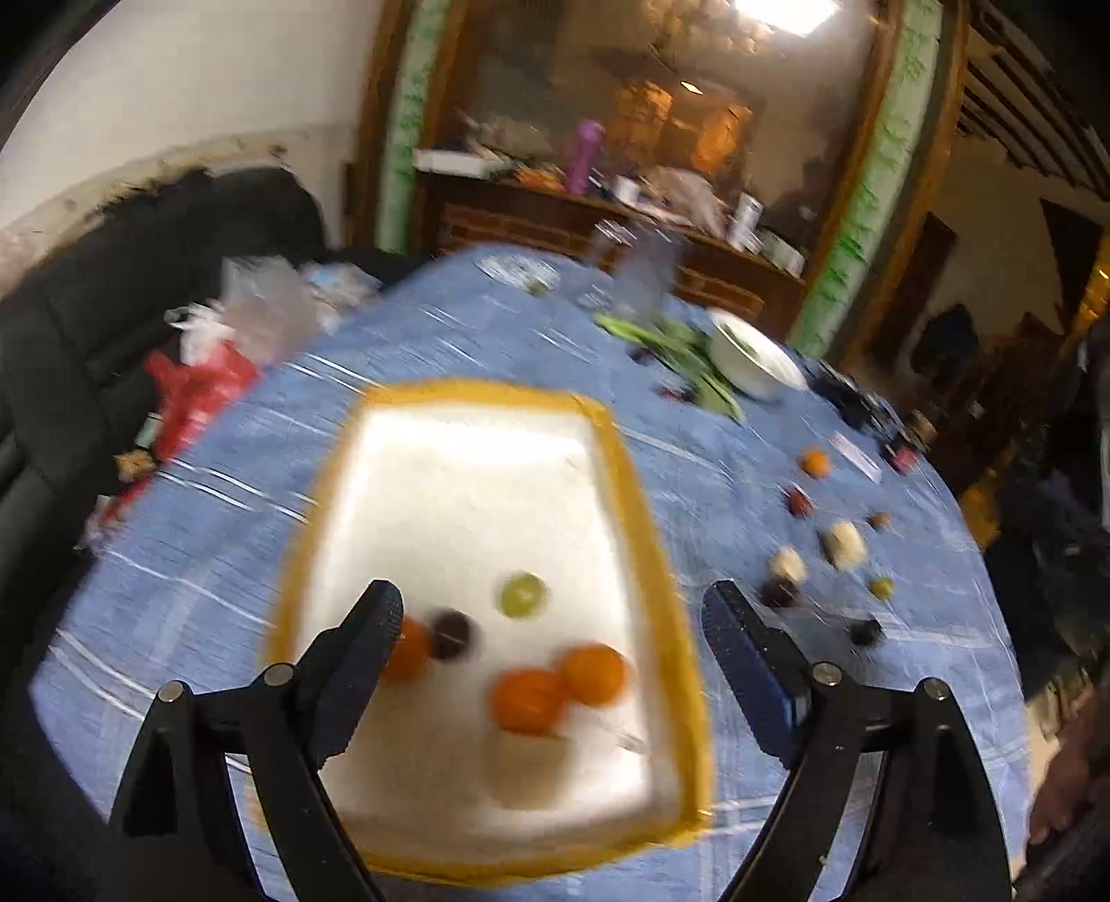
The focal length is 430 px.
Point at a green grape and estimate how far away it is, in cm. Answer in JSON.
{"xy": [522, 595], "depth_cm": 22.2}
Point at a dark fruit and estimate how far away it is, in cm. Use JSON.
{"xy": [453, 633], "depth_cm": 19.4}
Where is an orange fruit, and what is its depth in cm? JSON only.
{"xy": [410, 649], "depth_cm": 17.7}
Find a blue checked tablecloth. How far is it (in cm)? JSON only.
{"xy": [229, 527], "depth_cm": 20.5}
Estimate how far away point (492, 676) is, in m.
0.199
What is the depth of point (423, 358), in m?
0.373
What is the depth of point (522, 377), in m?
0.396
